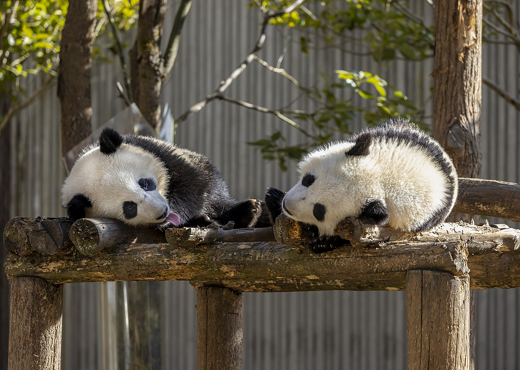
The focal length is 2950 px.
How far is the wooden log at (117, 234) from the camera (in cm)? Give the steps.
Endpoints: (72, 243), (159, 229)
Physical size ≈ 21.7 cm
Apparent size = √((159 - 72)² + (243 - 229)²) = 88 px
Depth = focal length · physical size / apparent size = 2950 · 21.7 / 88 = 727.4 cm
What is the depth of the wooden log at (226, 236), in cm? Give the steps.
Endpoints: (165, 237), (274, 236)
Physical size ≈ 26.8 cm
Apparent size = √((274 - 165)² + (237 - 236)²) = 109 px
Depth = focal length · physical size / apparent size = 2950 · 26.8 / 109 = 725.3 cm
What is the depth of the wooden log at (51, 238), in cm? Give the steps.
Endpoints: (29, 236), (69, 236)
Physical size ≈ 9.9 cm
Apparent size = 69 - 29 = 40 px
Depth = focal length · physical size / apparent size = 2950 · 9.9 / 40 = 730.1 cm
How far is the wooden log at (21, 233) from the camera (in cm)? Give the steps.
Endpoints: (21, 216), (21, 255)
Physical size ≈ 9.6 cm
Apparent size = 255 - 216 = 39 px
Depth = focal length · physical size / apparent size = 2950 · 9.6 / 39 = 726.2 cm
